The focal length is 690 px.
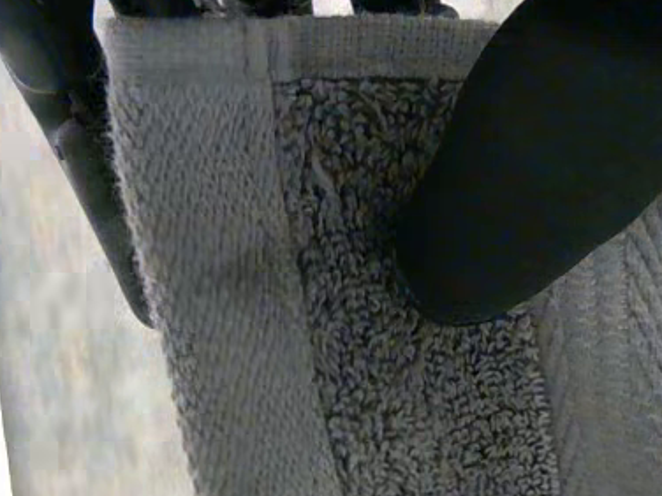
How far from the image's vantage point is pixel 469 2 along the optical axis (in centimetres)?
75.8

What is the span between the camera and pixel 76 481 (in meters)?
0.69

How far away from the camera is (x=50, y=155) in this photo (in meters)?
0.73

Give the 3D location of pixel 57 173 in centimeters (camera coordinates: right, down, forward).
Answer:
(-27.9, -7.5, 73.1)

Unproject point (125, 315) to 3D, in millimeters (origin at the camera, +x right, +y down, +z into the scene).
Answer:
(-207, 70, 708)

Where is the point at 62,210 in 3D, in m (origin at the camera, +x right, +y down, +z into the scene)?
(-0.272, -0.037, 0.723)

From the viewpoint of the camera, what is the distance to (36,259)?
714 millimetres

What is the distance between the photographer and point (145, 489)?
68.5cm

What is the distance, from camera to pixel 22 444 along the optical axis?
688 mm

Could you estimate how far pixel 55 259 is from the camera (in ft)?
2.34

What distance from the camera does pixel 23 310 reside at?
0.71 m

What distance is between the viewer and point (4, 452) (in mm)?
674
